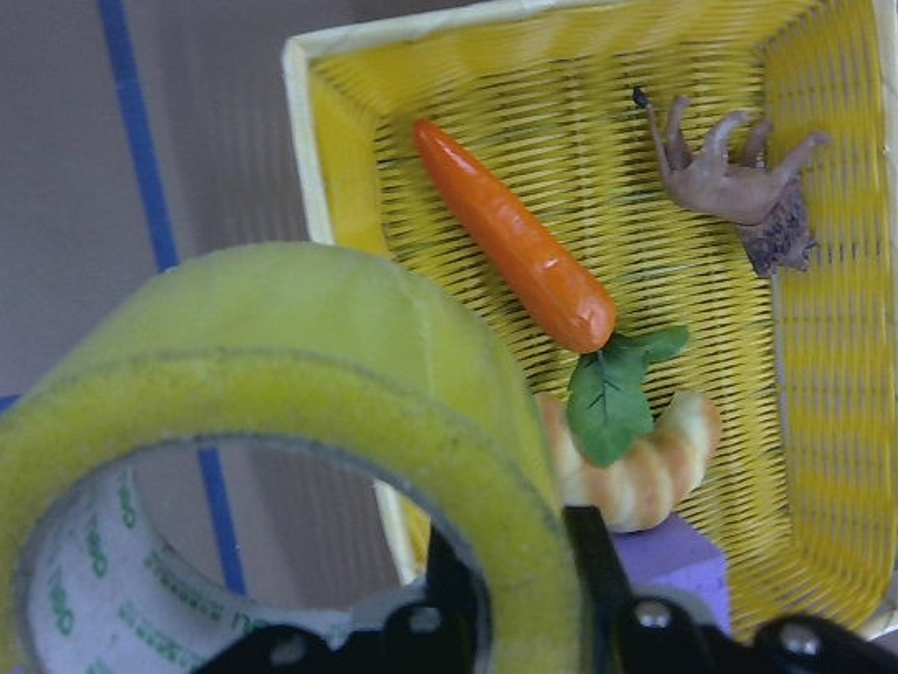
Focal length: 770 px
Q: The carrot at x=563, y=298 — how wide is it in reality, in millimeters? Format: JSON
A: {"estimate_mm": 29}
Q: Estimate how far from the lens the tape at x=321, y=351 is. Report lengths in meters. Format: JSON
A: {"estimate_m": 0.120}
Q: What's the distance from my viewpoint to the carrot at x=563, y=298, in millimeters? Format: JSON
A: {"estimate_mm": 372}
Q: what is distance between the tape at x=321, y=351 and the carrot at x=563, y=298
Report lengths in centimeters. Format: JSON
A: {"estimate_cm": 26.2}
